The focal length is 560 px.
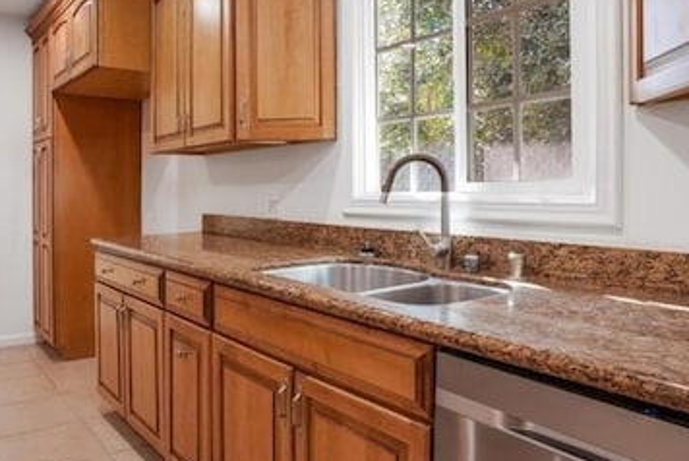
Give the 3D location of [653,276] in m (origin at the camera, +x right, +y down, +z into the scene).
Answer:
(0.78, 0.11, 1.51)

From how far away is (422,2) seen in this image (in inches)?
87.2

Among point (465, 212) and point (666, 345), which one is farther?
point (465, 212)

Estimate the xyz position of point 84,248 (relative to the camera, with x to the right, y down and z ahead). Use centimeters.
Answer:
(-183, 13, 382)

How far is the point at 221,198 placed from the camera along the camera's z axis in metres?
3.18

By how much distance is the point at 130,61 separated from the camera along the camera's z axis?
10.1 ft

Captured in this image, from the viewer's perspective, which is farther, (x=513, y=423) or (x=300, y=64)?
(x=300, y=64)

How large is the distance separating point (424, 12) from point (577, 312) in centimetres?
141

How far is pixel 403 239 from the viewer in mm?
2128

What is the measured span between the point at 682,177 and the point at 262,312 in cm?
114

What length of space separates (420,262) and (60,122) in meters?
2.83

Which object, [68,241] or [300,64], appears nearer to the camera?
[300,64]

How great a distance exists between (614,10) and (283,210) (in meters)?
1.63

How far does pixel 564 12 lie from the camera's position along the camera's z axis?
176 cm

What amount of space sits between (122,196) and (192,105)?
153 centimetres

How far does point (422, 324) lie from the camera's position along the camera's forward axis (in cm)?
116

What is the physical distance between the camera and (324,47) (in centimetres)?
242

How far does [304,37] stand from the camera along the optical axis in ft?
7.96

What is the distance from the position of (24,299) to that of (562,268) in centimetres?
401

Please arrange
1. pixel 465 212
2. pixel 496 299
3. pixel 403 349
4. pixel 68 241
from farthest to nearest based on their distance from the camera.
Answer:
pixel 68 241, pixel 465 212, pixel 496 299, pixel 403 349

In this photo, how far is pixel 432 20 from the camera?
85.9 inches

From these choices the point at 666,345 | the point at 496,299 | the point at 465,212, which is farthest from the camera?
the point at 465,212

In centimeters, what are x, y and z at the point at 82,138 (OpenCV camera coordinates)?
(-181, -63, 374)
